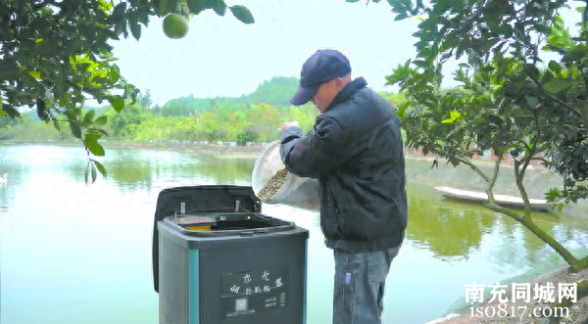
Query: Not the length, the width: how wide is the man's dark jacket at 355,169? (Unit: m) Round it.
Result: The man's dark jacket at 355,169: about 0.44 meters.
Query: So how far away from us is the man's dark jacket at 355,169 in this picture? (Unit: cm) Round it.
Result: 263 centimeters.
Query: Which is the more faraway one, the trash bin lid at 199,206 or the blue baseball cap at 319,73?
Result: The trash bin lid, it's more distant.
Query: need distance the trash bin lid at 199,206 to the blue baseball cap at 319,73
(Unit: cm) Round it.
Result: Around 91 centimeters.
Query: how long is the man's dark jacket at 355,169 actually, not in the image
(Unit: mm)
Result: Around 629 millimeters, longest side.
